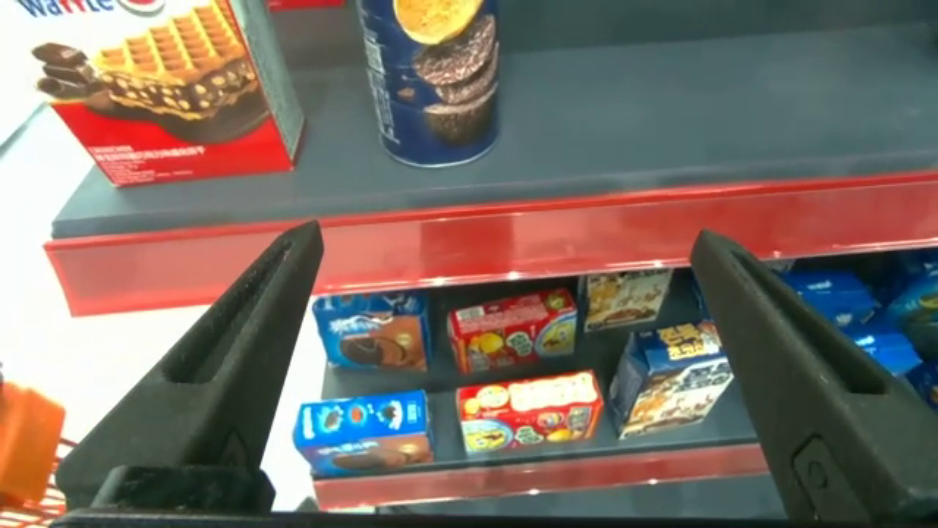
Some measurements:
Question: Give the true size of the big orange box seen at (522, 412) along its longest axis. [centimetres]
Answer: 14.2 centimetres.

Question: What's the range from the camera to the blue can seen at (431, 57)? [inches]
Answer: 7.8 inches.

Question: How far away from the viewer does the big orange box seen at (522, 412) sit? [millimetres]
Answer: 466 millimetres.

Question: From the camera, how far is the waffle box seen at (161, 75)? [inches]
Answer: 8.0 inches.

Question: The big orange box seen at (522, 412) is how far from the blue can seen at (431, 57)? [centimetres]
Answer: 35.8 centimetres.

